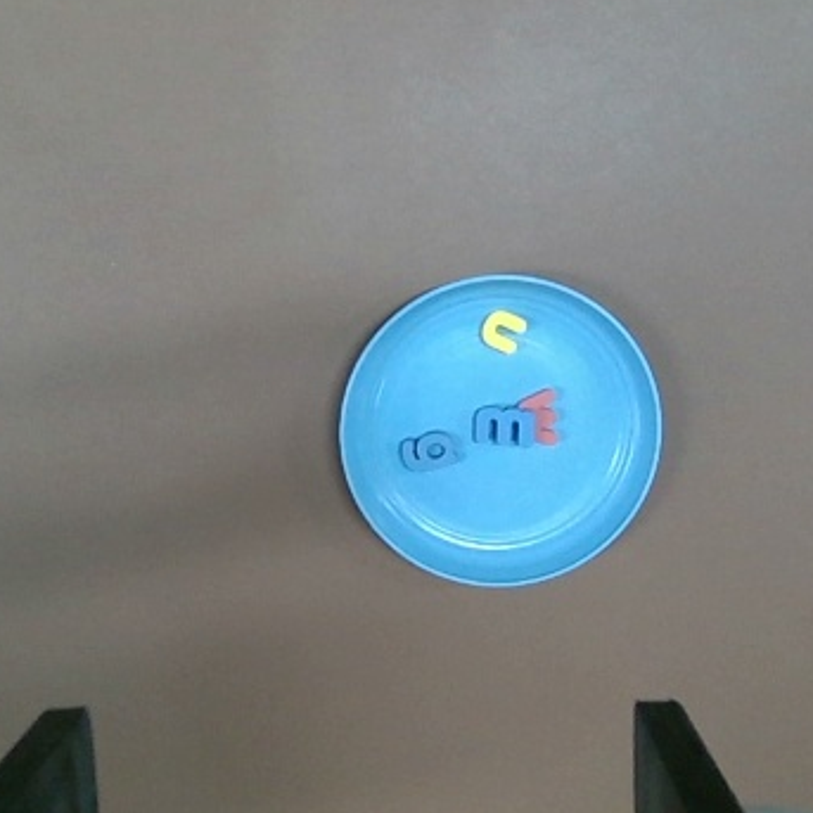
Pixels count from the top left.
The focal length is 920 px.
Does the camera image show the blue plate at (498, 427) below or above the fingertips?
above
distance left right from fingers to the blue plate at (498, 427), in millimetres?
60 to the right
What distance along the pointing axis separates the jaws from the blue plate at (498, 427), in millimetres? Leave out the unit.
420
